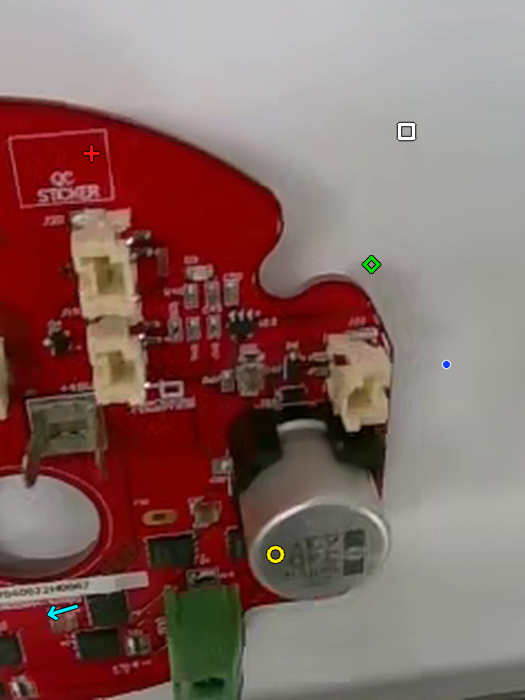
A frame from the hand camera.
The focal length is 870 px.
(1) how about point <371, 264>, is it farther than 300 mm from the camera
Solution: No
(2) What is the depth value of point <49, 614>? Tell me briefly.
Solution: Approximately 118 mm.
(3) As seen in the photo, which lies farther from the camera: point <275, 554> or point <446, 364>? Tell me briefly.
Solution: Probably point <446, 364>.
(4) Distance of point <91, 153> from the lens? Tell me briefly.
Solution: 84 mm, roughly.
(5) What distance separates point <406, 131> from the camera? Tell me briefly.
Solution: 104 mm, roughly.
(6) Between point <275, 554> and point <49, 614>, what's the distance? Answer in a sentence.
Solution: It comes to 41 mm.
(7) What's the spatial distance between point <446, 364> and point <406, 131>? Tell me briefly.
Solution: Somewhere around 32 mm.
